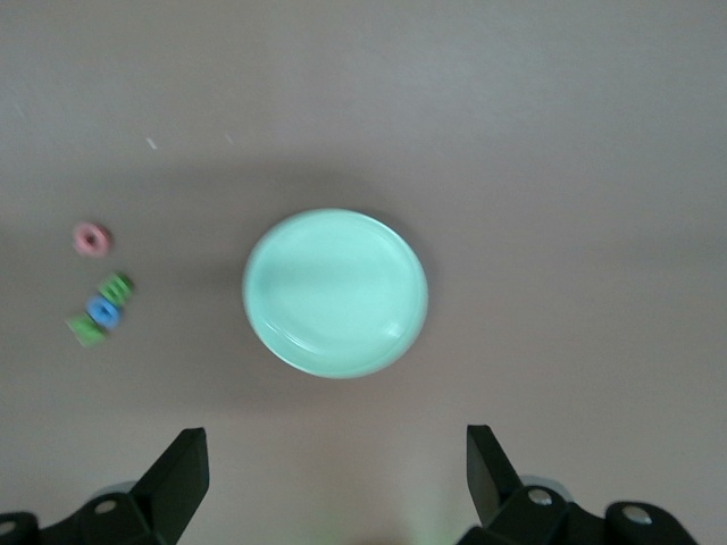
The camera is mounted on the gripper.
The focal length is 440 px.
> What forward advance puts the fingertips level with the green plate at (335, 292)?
34.7 centimetres.
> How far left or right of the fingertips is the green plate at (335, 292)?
Left by 2.1 centimetres.
